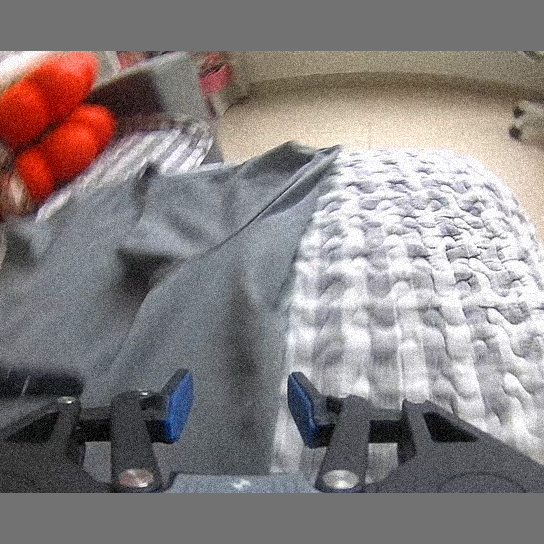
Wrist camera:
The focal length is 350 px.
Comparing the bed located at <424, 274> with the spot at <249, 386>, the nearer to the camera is the spot at <249, 386>.
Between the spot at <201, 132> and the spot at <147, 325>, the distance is 55.7 centimeters.
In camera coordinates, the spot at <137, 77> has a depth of 61.5 centimeters.
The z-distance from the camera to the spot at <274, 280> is 26.0 centimeters.
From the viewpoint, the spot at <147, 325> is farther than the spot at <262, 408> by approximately 6.3 centimeters.
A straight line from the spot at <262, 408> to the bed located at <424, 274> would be 14.9 centimeters long.
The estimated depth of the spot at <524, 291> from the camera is 20.8 centimeters.
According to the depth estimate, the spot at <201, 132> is 69.2 centimeters from the camera.
